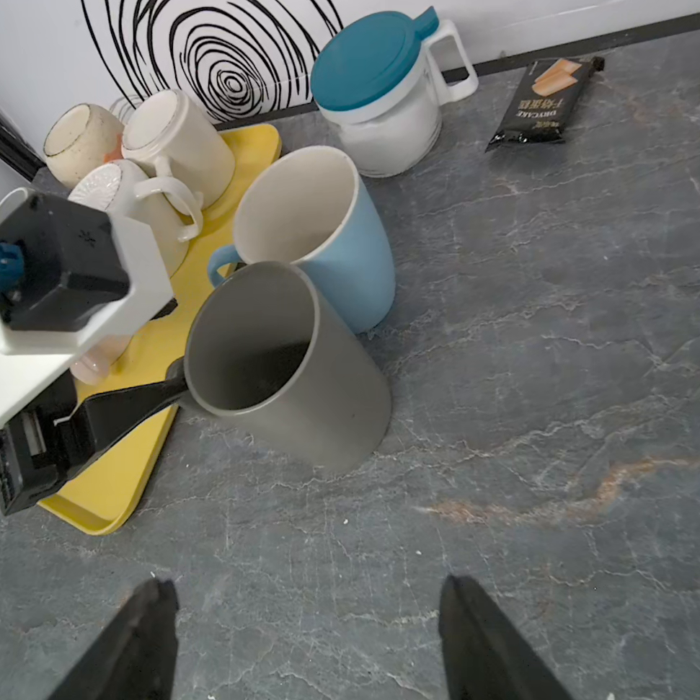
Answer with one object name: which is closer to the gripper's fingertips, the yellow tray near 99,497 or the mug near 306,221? the mug
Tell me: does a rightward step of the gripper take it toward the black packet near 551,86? yep
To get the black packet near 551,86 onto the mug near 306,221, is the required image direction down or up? down
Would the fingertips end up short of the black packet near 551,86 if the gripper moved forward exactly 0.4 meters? nope
